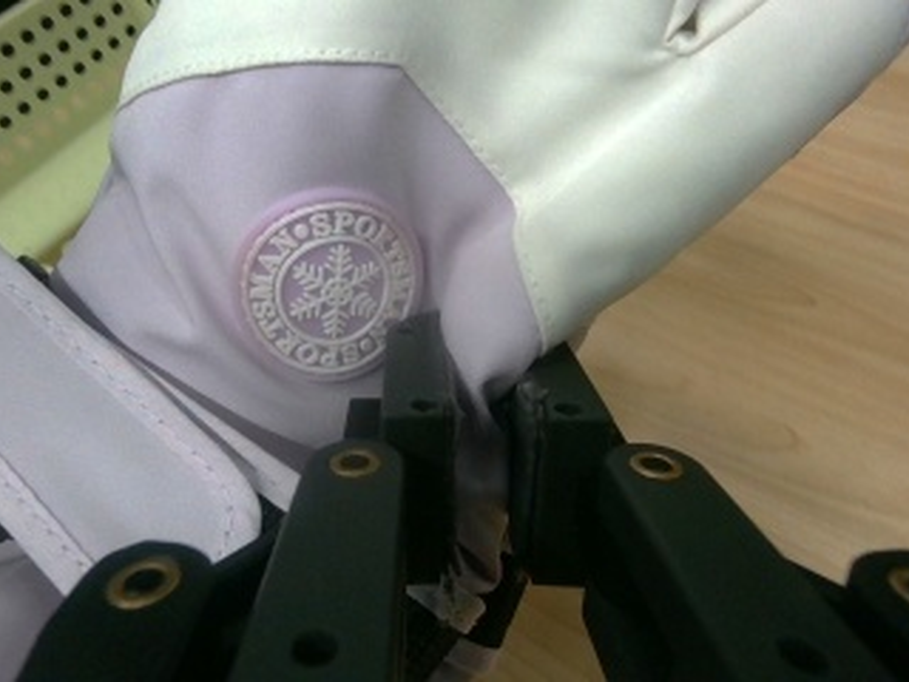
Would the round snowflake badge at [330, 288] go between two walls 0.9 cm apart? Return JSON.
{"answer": false}
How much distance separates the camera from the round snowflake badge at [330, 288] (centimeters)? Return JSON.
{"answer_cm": 8.4}
